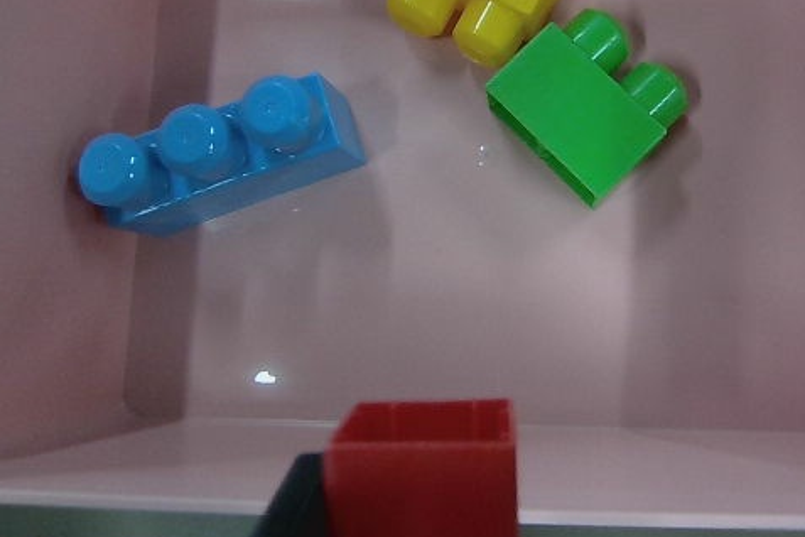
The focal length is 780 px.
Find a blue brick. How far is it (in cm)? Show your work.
Position in the image: (279, 141)
Edge pixels: (92, 200), (350, 108)
Apparent span = sqrt((350 - 92)**2 + (200 - 108)**2) = 274 px
True span ~ 10.1 cm
Distance from the camera = focal length * true span / apparent span = 780 * 10.1 / 274 = 28.8 cm
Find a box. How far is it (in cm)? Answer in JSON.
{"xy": [804, 281], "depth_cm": 32.0}
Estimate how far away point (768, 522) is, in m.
0.21
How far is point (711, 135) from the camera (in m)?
0.33
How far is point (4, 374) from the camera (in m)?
0.26
